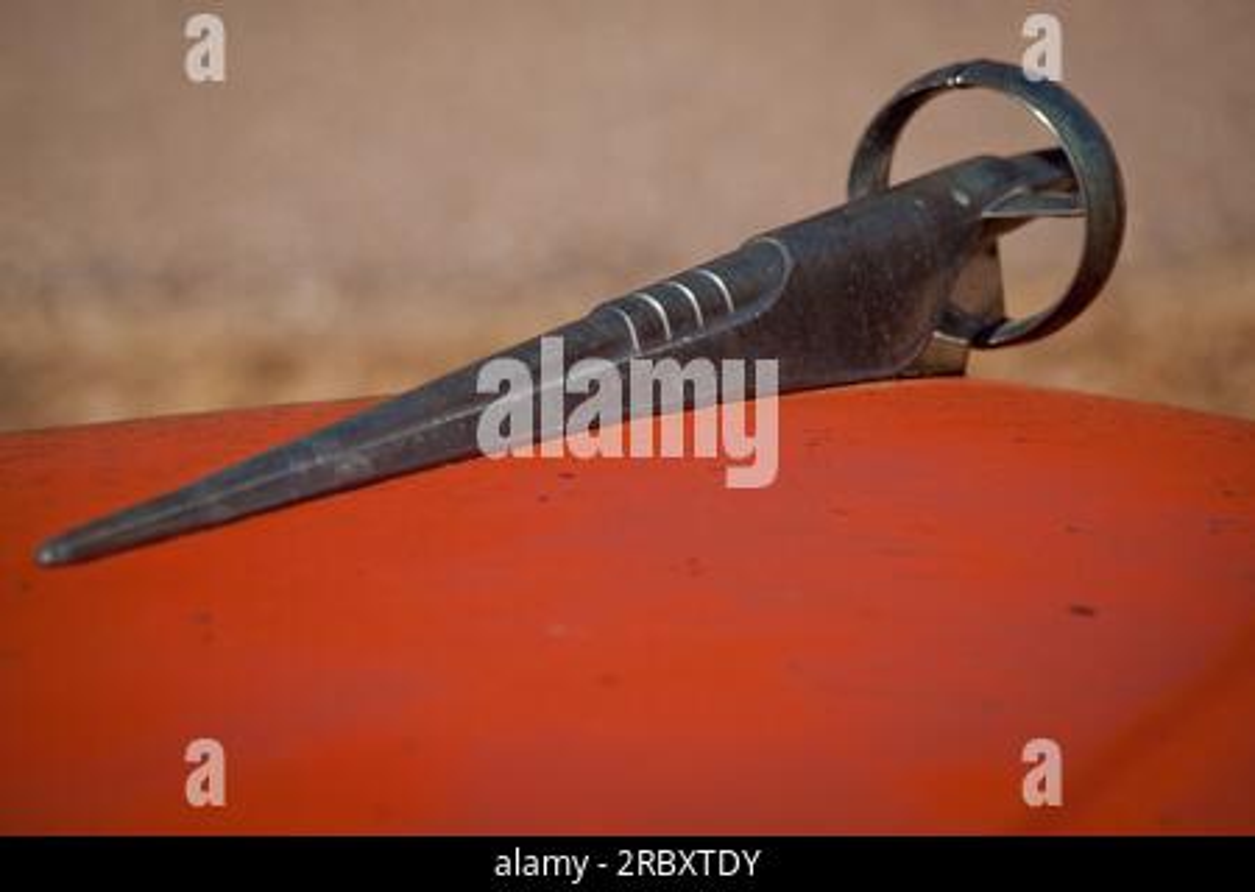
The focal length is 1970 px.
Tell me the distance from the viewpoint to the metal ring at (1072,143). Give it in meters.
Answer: 0.611
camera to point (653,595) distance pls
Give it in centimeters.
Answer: 46.5
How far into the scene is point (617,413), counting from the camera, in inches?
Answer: 22.1
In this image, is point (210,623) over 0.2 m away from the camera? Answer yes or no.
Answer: yes
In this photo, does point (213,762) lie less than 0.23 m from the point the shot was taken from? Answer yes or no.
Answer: no
